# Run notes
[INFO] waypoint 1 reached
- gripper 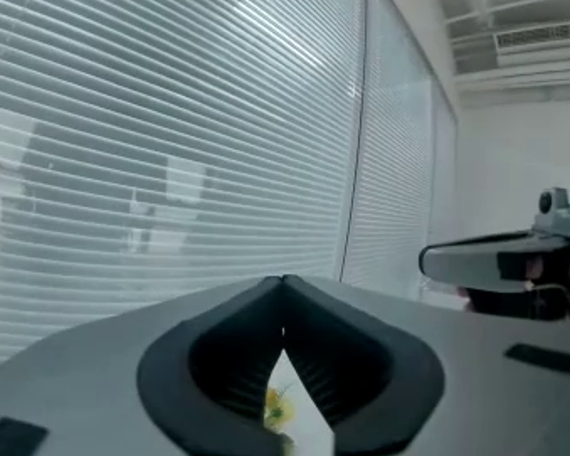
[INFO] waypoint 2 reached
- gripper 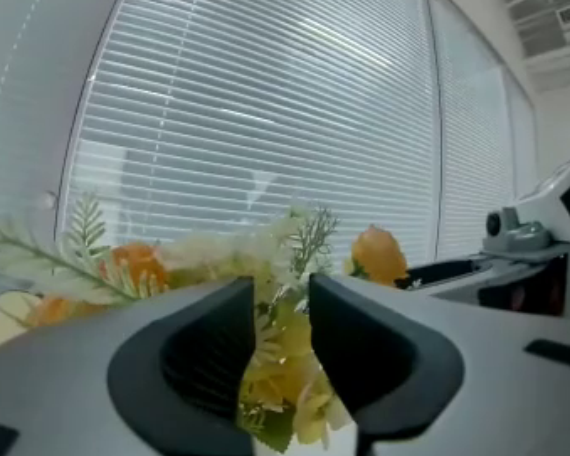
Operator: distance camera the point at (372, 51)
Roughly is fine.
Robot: roughly 24 in
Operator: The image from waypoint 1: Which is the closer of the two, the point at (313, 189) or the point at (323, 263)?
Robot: the point at (313, 189)
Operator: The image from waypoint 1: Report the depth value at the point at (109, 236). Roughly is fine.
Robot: roughly 15 in
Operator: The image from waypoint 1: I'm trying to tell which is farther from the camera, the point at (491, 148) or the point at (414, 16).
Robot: the point at (491, 148)
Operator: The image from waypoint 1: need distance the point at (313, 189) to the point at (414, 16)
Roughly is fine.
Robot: roughly 59 in
